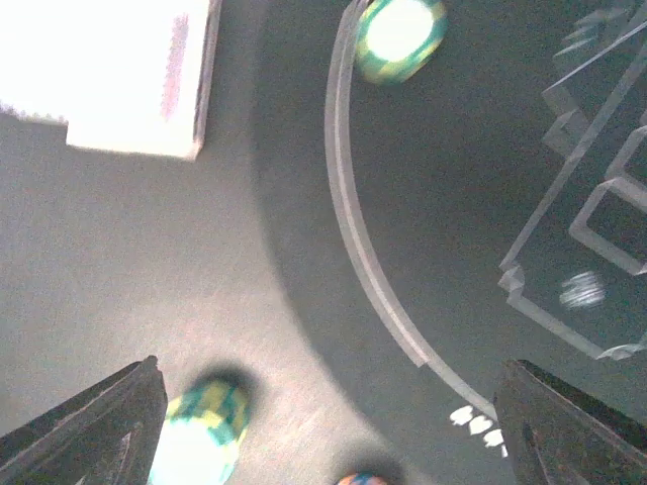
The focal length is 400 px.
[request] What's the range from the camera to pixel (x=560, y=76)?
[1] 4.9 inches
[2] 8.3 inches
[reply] 2
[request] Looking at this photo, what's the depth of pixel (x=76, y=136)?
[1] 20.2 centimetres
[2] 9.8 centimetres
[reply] 1
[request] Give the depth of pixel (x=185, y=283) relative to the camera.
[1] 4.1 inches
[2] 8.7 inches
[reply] 2
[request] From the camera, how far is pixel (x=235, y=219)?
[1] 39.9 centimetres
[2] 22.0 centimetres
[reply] 2
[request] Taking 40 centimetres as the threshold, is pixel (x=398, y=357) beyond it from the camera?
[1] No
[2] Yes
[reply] 1
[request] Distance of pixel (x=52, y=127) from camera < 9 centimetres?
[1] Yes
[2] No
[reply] 2
